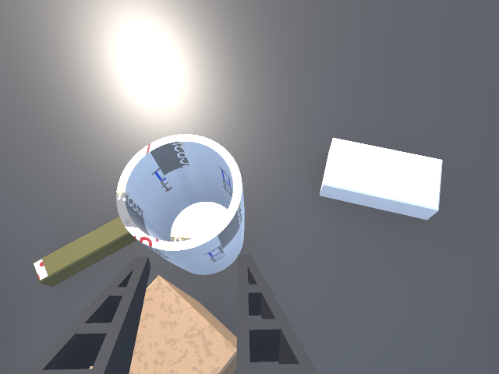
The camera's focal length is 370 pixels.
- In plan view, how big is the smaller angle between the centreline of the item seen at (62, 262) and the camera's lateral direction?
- About 30°
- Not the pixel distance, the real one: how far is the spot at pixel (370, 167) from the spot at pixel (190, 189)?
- About 10.0 centimetres
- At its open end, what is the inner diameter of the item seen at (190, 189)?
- About 4.4 centimetres
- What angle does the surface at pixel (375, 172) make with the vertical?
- About 90°
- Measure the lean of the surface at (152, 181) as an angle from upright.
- About 2°
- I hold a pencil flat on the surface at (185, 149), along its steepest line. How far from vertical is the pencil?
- About 1°
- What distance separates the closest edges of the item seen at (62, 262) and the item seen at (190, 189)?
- About 1.3 centimetres
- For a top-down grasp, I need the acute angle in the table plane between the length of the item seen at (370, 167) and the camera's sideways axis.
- About 15°
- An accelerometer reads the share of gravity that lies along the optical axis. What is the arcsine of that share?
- About 66°
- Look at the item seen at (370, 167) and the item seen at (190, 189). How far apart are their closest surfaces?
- About 4.8 centimetres
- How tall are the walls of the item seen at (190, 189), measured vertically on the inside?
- About 6.3 centimetres
